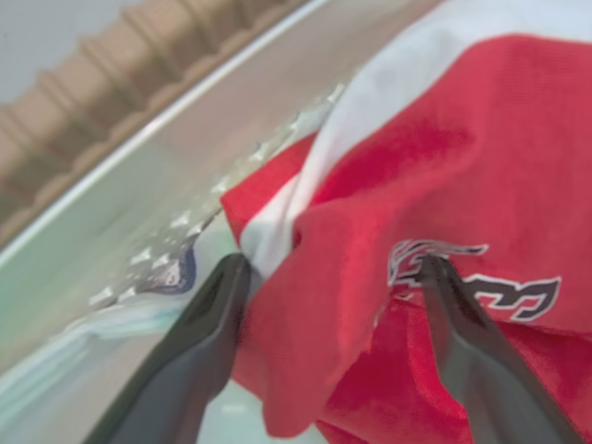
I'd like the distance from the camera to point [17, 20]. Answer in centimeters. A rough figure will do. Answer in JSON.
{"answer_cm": 23}

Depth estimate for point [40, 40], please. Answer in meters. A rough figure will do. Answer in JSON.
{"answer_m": 0.23}

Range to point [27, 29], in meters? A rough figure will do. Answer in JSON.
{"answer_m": 0.23}

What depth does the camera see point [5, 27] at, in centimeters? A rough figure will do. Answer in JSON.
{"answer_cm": 23}

